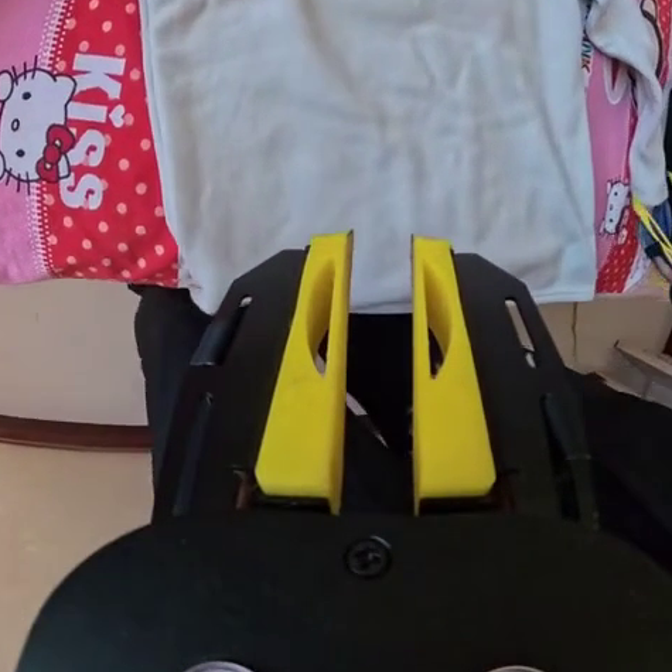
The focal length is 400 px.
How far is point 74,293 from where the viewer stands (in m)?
0.82

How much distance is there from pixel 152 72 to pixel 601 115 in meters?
0.51

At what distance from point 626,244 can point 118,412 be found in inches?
46.66

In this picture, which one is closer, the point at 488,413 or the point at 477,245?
the point at 488,413

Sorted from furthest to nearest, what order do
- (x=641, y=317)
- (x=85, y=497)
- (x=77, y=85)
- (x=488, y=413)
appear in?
(x=641, y=317) > (x=85, y=497) > (x=77, y=85) > (x=488, y=413)

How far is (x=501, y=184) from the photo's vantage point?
346mm

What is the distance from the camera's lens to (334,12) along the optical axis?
8.97 inches

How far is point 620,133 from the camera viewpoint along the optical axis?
0.40 meters

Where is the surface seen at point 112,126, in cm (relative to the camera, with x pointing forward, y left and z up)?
(22.3, 15.7, 13.1)

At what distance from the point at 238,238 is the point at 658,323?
259.9cm

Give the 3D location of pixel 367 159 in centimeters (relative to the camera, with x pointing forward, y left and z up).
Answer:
(28.7, -2.2, 13.6)

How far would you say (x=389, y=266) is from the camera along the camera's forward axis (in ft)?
1.11

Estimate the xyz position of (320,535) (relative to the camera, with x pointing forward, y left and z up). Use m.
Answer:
(0.057, 0.003, -0.030)

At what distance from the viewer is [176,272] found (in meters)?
0.30

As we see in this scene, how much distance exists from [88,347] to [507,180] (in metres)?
0.97

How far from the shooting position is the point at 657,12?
1.089 feet

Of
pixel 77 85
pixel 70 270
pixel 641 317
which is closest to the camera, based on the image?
pixel 77 85

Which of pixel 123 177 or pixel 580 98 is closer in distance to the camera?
pixel 123 177

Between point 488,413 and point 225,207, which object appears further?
point 225,207

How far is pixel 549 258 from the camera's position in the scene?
16.00 inches

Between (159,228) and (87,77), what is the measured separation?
119 millimetres

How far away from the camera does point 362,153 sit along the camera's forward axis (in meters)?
0.28

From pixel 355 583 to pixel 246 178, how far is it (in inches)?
10.33
